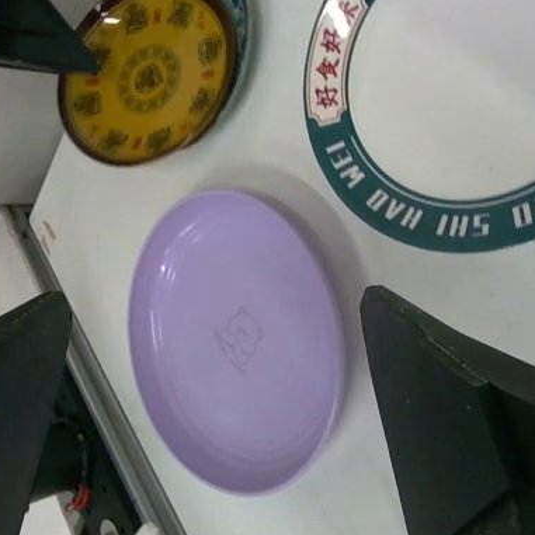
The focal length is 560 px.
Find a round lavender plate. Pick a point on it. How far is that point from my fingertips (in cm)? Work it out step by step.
Where the fingertips would meet: at (214, 299), depth: about 14.9 cm
Round lavender plate: at (236, 341), depth: about 38.1 cm
Forward = object depth - fingertip depth = 38.1 - 14.9 = 23.2 cm
Right of the fingertips: about 0.7 cm
Down from the fingertips: about 5.9 cm
Total distance = sqrt(forward^2 + right^2 + down^2) = sqrt(23.2^2 + 0.7^2 + 5.9^2) = 23.9 cm
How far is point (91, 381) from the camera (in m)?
0.53
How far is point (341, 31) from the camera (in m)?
0.31
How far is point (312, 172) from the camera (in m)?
0.34
